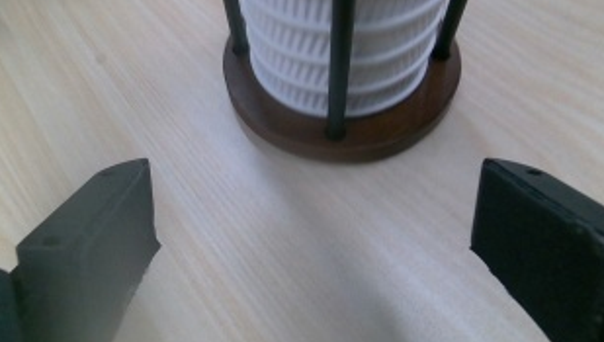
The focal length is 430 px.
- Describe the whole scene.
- A light wood-grain surface fills most of the view. At the top is a white, ribbed, rounded object on a round dark brown base, with dark upright rods around it. Two dark gripper fingers reach in from the left and right edges, with nothing held between them.
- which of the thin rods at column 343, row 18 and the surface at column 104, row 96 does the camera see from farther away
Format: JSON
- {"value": "surface at column 104, row 96"}
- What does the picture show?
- A white ribbed object stands on a round dark brown base with dark upright rods, on a light wood-grain surface between two dark gripper fingers.
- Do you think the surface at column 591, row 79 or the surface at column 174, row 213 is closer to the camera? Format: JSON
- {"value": "surface at column 174, row 213"}
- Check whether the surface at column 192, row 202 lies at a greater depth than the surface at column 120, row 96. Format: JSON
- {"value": false}
